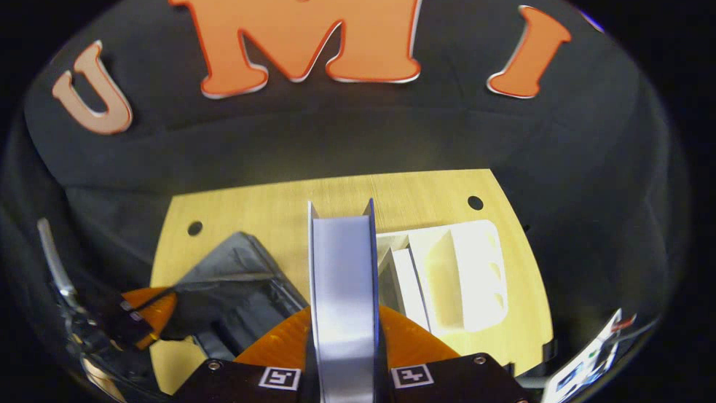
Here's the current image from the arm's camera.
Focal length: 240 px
Taking depth into account, what's the distance between the surface at (x=390, y=176) and the surface at (x=373, y=50) in centimeters? Roughly is fine. Just the number.
Answer: 47
Distance from camera to the surface at (x=291, y=284): does it exceed 84 centimetres?
Answer: no
The surface at (x=390, y=176) closer than 60 centimetres to the lens?
Answer: no
how far between the surface at (x=406, y=202) and the surface at (x=395, y=78)
(Unit: centimeters) Roughly is fine. Just the number.
Answer: 40
I'd like the distance from the camera to the surface at (x=261, y=320). (Unit: centimeters) Roughly is fine. Just the number.
Answer: 43
distance camera the surface at (x=395, y=78)
(Unit: centimeters) Roughly is fine. Just the number.
Answer: 39
Can you measure the surface at (x=266, y=100) to the surface at (x=291, y=284) in centimeters? Roughly is fine. Just the number.
Answer: 46
How far away does the surface at (x=406, y=202) sit from the point where this was shot in centimeters? Roughly is fine. Just the number.
Answer: 68
